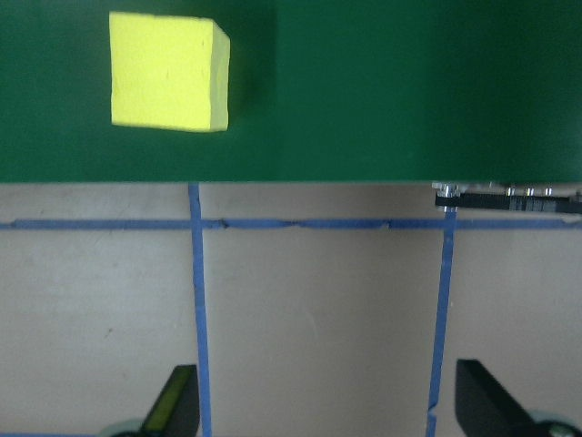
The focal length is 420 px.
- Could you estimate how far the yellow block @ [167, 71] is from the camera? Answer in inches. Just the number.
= 10.0
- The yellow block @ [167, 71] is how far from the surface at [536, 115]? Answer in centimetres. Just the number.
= 25.6
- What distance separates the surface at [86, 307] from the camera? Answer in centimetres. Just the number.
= 42.1
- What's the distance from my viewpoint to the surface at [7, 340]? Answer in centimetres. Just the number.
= 43.2
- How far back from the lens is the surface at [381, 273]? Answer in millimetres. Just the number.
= 406
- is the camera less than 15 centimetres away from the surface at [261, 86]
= No.
